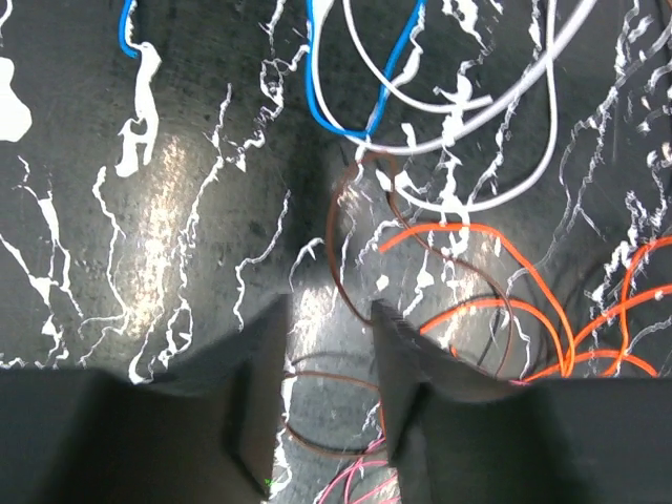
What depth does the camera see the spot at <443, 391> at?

6.8 cm

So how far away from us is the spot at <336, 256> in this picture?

18.9 cm

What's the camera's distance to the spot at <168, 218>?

17.4 cm

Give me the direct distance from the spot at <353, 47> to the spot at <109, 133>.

10.4 cm

